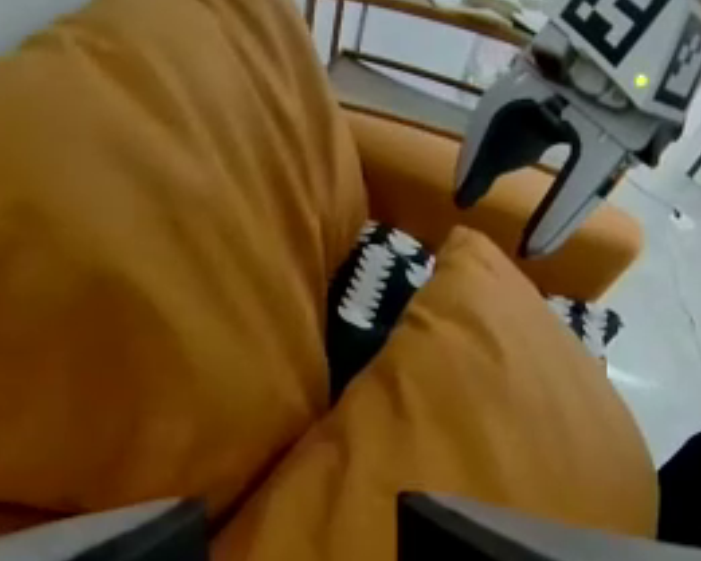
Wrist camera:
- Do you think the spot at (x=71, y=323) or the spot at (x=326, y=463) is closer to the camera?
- The spot at (x=71, y=323).
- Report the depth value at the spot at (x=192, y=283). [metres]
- 0.160 m.
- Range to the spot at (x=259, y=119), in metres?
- 0.251 m.
